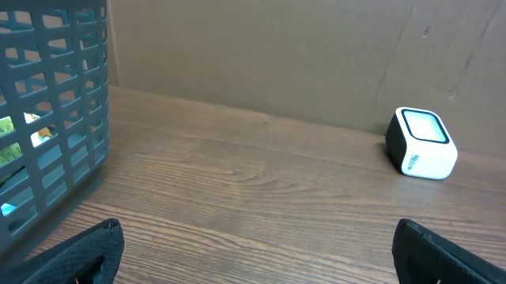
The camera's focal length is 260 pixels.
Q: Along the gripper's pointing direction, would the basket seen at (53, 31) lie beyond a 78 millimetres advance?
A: Yes
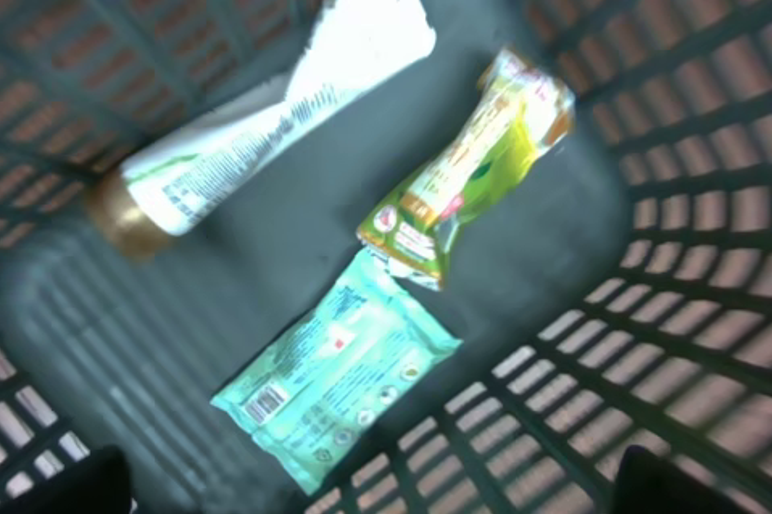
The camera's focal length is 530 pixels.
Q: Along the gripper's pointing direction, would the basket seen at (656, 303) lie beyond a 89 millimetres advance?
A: Yes
